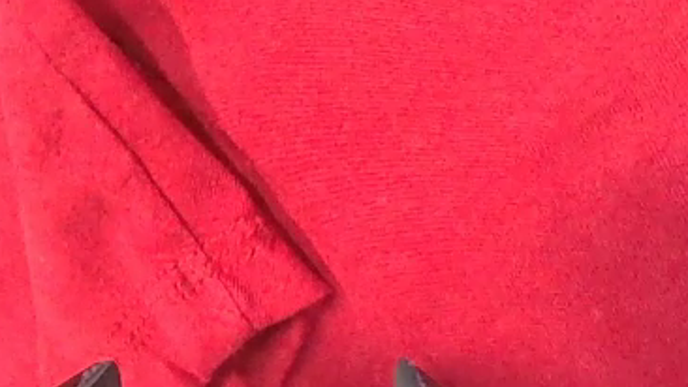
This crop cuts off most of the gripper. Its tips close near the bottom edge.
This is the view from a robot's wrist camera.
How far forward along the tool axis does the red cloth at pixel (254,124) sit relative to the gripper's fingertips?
Looks like 1.7 in.
